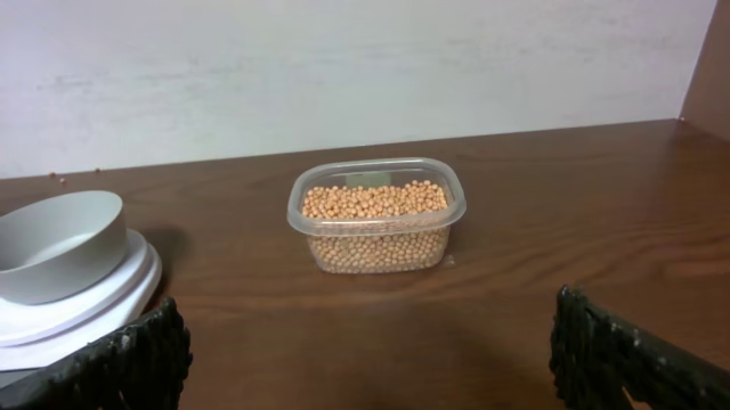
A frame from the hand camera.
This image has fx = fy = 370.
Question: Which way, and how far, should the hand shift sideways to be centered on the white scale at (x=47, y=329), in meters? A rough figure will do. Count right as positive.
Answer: -0.24

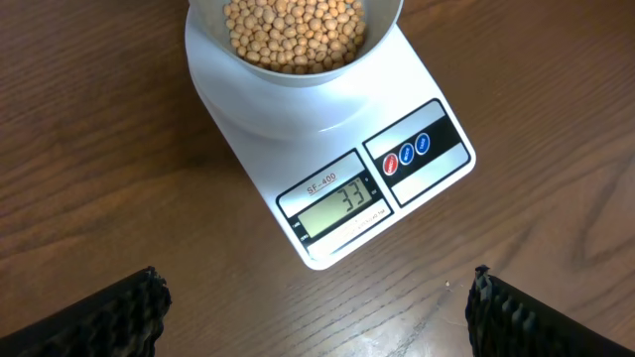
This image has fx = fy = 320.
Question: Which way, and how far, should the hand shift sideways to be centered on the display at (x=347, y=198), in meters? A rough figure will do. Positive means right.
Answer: 0.02

